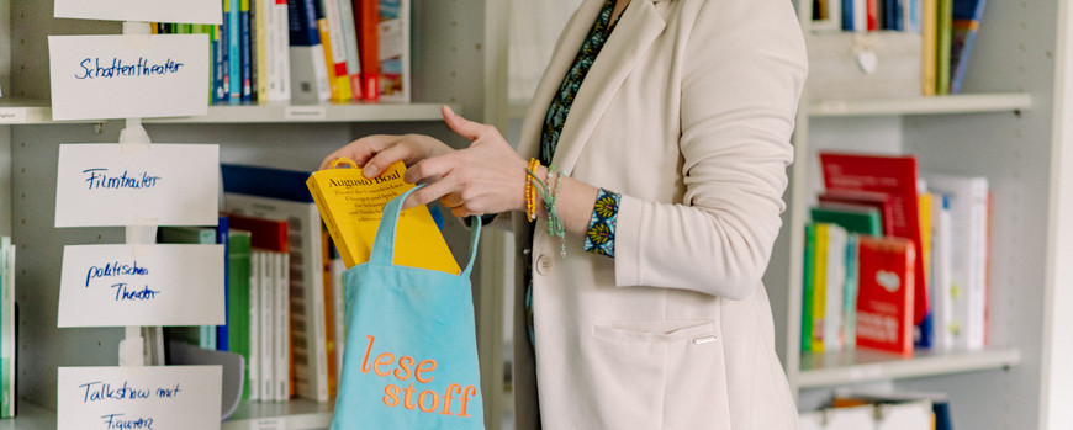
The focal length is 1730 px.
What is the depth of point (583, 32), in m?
1.690
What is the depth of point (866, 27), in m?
2.103
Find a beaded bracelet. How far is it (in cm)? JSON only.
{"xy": [550, 203], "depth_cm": 149.2}
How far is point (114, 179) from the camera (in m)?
1.684
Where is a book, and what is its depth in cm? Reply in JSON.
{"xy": [302, 260], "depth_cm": 186.1}
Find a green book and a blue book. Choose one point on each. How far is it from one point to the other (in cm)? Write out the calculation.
Green book: at (238, 297), depth ≈ 184.1 cm
Blue book: at (226, 285), depth ≈ 183.0 cm
Gap in the image plane ≈ 1.8 cm
Depth gap = 184.1 - 183.0 = 1.1 cm
Distance = √(gap in the image plane² + depth gap²) = √(1.8² + 1.1²) = 2.1 cm
